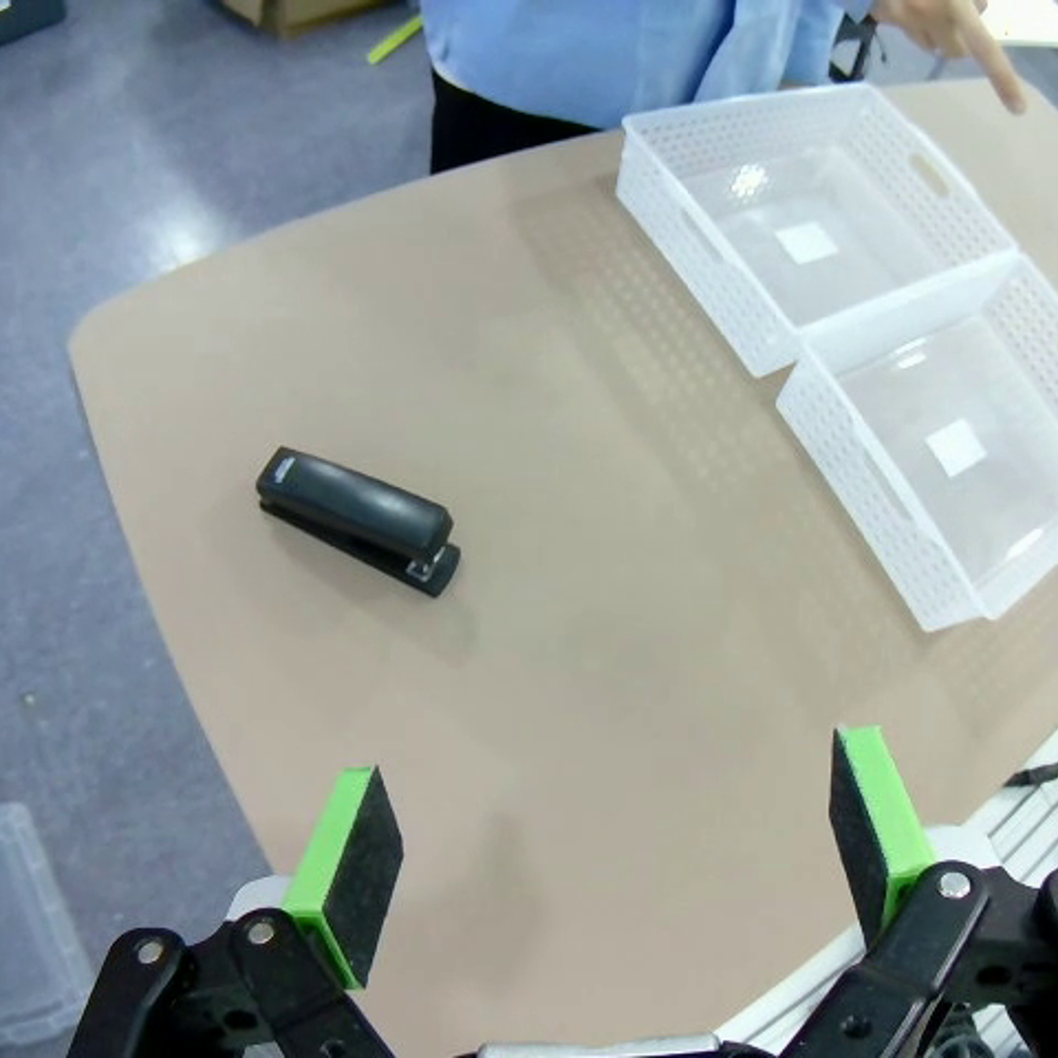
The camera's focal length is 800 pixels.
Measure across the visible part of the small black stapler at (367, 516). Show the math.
Actual size: about 12.3 cm
Edge pixels: (264, 465), (458, 561)
Apparent size = sqrt((458 - 264)^2 + (561 - 465)^2) = 216 px
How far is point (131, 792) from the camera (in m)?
1.20
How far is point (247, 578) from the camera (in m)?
0.44
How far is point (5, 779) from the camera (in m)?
1.15
